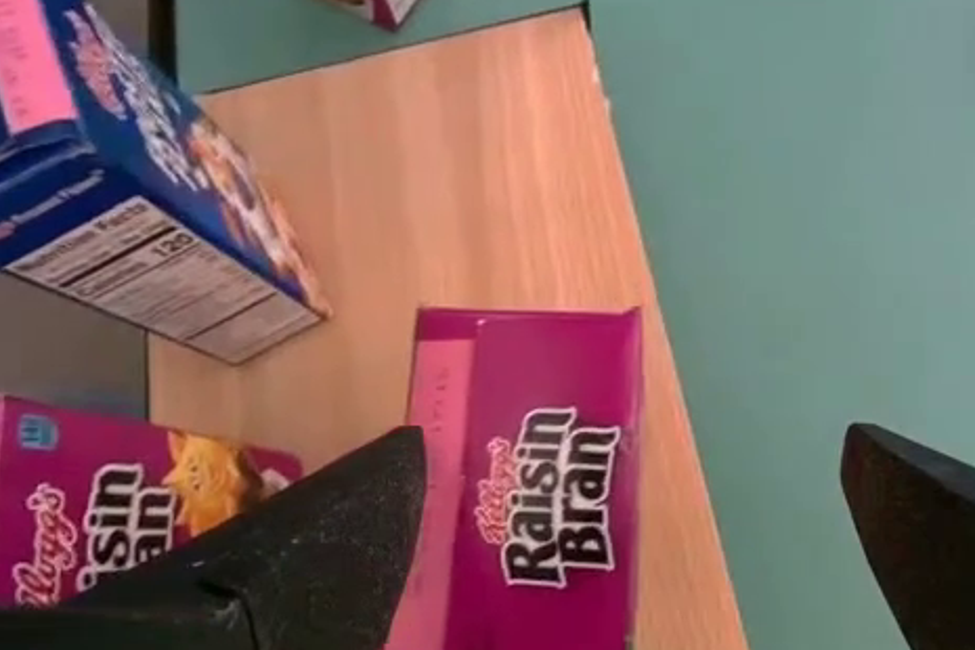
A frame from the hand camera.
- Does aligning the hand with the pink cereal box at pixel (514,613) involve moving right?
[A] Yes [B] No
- B
